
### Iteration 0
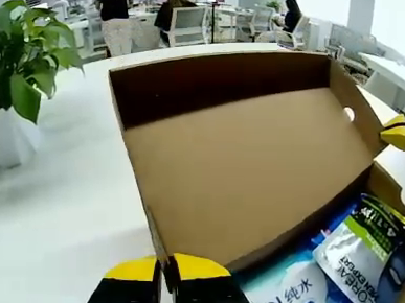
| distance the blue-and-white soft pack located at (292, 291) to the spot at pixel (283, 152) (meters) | 0.137 |
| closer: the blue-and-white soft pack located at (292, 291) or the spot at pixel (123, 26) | blue-and-white soft pack located at (292, 291) |

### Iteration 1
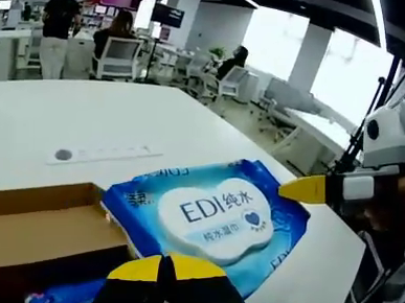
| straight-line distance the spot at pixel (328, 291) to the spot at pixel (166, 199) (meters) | 0.440 |
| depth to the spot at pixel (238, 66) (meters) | 3.181 |

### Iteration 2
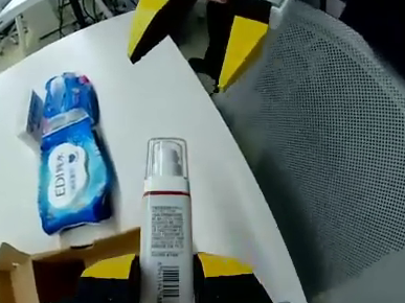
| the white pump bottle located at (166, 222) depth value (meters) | 0.107 |
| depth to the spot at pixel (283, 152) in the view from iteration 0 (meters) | 0.205 |
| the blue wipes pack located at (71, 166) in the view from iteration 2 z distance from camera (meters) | 0.286 |
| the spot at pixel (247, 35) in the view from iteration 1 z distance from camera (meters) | 5.340 |
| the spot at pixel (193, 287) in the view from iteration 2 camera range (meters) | 0.094 |
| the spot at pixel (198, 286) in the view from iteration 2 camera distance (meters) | 0.090 |
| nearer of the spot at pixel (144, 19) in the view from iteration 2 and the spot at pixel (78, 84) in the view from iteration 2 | spot at pixel (144, 19) in the view from iteration 2 |
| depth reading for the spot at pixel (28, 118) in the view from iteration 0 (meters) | 0.218 |
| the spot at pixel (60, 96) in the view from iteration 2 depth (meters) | 0.322 |
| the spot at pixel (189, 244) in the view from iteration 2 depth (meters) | 0.104 |
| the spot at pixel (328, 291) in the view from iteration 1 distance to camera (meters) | 0.343 |
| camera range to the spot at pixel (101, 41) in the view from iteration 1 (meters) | 2.112 |
